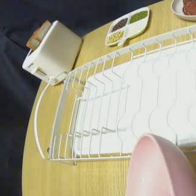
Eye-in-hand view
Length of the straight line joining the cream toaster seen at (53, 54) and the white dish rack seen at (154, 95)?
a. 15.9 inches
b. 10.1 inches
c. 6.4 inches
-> a
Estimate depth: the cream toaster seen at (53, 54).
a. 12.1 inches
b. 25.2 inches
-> b
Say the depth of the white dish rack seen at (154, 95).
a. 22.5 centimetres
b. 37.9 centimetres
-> b
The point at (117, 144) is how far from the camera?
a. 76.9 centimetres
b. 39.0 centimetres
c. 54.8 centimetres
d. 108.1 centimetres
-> b
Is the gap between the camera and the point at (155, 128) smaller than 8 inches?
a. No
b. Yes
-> a
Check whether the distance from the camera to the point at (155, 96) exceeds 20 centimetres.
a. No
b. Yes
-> b
